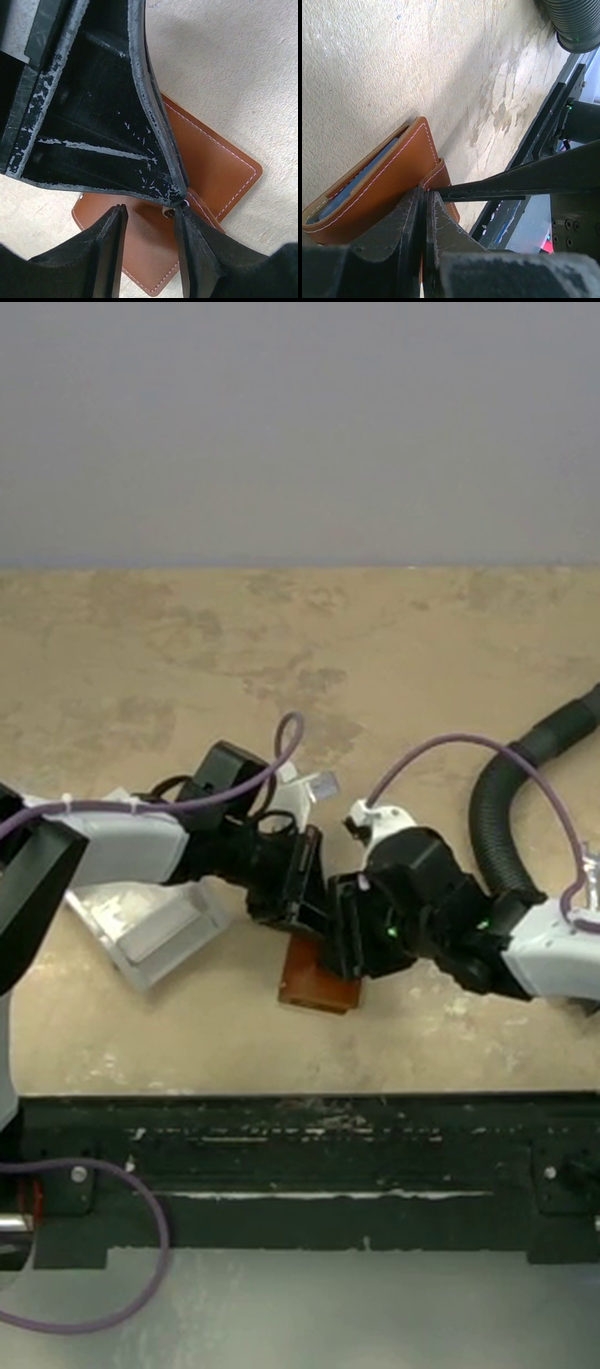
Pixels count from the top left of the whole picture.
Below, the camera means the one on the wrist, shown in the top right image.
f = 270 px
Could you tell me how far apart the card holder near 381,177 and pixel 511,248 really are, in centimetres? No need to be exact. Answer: ~39 centimetres.
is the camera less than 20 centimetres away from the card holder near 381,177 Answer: Yes.
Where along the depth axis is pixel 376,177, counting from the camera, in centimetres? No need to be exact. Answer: ~12 centimetres.
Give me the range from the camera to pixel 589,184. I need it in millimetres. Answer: ~108 millimetres.
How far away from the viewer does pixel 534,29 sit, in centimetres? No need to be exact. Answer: ~26 centimetres.
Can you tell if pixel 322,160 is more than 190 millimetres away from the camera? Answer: No.
